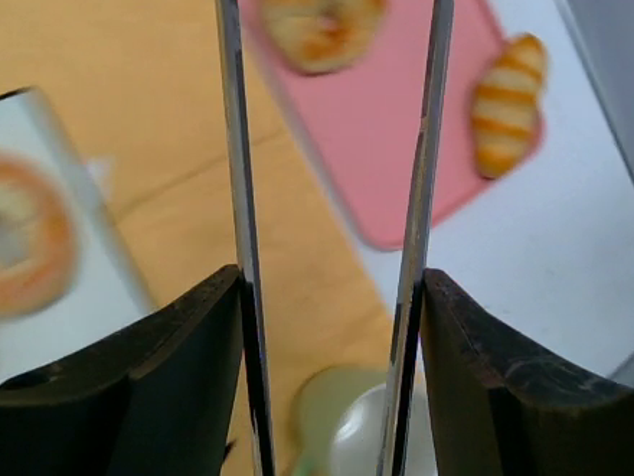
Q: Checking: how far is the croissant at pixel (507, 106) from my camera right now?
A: 46.9 centimeters.
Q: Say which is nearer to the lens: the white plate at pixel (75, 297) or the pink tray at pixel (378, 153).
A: The white plate.
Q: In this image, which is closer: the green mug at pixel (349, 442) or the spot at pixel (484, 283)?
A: The green mug at pixel (349, 442).
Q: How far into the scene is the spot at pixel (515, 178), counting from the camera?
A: 51.9 centimeters.
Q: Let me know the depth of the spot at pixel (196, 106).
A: 41.5 centimeters.
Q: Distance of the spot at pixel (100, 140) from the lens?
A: 39.1 centimeters.
